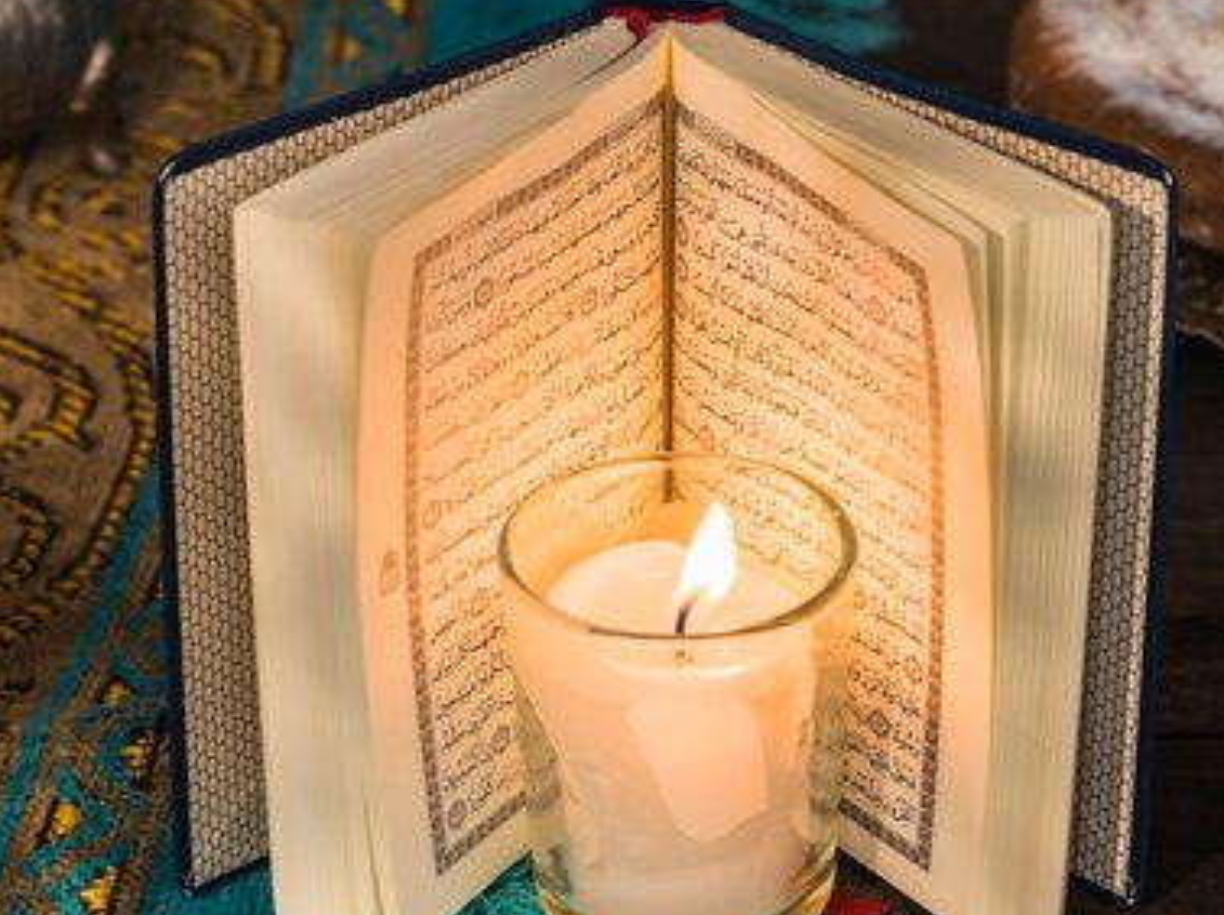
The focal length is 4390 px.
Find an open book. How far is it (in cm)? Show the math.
Position in the image: (615, 342)
Edges: (167, 459), (1160, 420)
Apparent size = √((1160 − 167)² + (459 − 420)²) = 994 px
Physical size ≈ 16.1 cm
Distance from the camera = focal length × physical size / apparent size = 4390 × 16.1 / 994 = 71.1 cm
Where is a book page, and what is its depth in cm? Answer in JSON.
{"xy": [475, 439], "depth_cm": 71.6}
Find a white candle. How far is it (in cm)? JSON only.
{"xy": [673, 744], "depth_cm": 69.2}
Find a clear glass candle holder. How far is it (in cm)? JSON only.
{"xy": [683, 702], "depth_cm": 68.9}
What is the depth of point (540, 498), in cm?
71.1
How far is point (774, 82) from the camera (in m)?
0.71
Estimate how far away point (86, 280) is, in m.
0.96
